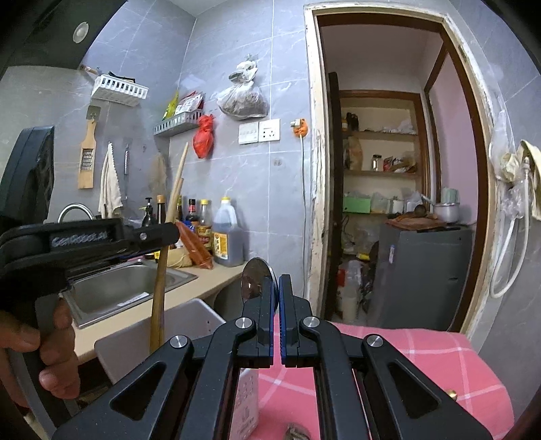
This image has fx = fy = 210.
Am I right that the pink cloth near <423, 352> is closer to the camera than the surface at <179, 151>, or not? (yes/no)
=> yes
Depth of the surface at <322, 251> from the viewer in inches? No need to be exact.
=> 28
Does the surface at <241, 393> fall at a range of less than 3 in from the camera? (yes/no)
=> no
